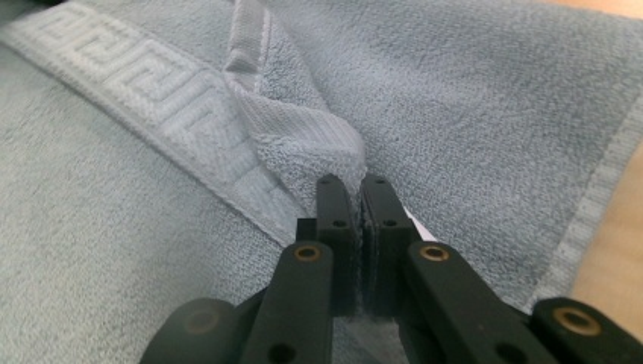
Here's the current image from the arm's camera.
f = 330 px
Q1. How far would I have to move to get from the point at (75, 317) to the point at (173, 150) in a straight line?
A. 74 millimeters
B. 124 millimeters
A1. A

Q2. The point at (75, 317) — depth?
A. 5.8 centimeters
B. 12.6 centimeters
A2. B

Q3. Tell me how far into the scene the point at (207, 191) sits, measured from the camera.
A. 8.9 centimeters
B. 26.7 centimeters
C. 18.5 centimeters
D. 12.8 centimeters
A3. D

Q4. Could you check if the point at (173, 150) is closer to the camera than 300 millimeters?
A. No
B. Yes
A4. B

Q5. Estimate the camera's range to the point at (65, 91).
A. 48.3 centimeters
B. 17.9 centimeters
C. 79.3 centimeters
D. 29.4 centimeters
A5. B

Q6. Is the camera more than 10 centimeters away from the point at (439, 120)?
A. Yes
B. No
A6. A

